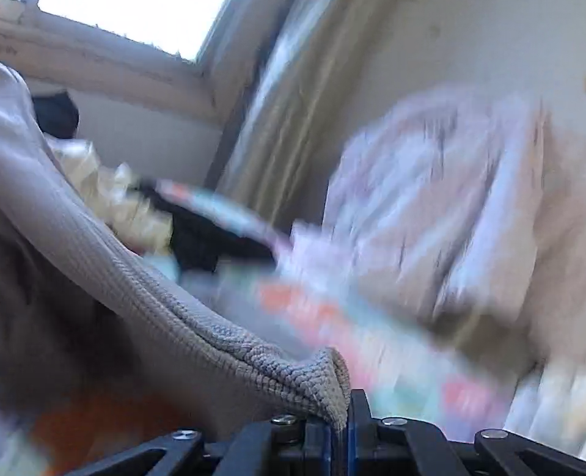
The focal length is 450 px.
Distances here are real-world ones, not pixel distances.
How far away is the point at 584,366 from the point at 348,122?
1.237 m

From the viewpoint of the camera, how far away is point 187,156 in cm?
158.2

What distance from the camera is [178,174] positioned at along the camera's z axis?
1.586m

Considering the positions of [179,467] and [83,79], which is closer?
[179,467]

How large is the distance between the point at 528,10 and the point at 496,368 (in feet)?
4.160

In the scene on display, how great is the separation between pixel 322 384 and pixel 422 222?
91.3cm

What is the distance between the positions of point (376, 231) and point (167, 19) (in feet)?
3.499

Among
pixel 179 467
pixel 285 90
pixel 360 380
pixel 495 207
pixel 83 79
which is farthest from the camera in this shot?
pixel 285 90

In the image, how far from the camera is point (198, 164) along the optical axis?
5.356 feet

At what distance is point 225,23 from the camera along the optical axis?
4.884ft

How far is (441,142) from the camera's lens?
1.061m

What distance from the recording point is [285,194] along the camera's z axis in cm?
165.5

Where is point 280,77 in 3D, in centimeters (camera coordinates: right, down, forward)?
(-4.7, -52.2, 141.1)

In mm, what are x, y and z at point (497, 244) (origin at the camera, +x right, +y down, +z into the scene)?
(401, 5, 832)

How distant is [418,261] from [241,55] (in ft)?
3.382

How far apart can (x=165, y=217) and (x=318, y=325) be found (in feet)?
1.114

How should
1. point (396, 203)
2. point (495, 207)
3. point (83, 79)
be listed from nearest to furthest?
point (495, 207)
point (396, 203)
point (83, 79)

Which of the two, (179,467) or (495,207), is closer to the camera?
(179,467)

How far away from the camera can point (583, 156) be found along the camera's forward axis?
0.904 m

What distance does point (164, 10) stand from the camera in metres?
1.403

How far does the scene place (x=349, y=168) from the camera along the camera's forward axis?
1.297 meters

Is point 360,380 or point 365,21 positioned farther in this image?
point 365,21

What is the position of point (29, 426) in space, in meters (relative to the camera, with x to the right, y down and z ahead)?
(-0.208, 0.136, 0.286)
